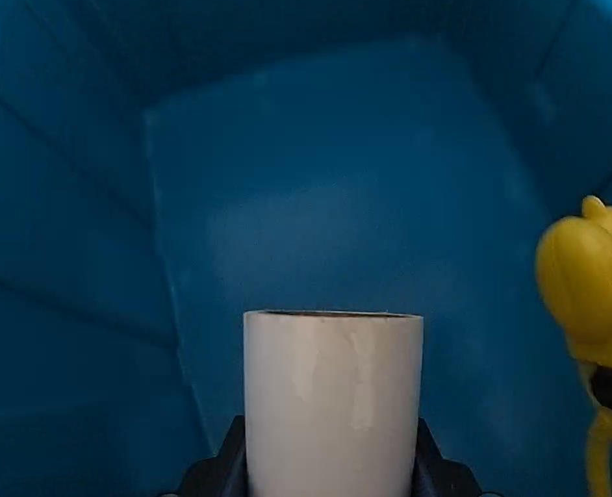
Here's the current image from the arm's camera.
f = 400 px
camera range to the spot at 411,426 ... 8.7 cm
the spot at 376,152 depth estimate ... 29.8 cm
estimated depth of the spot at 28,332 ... 14.5 cm
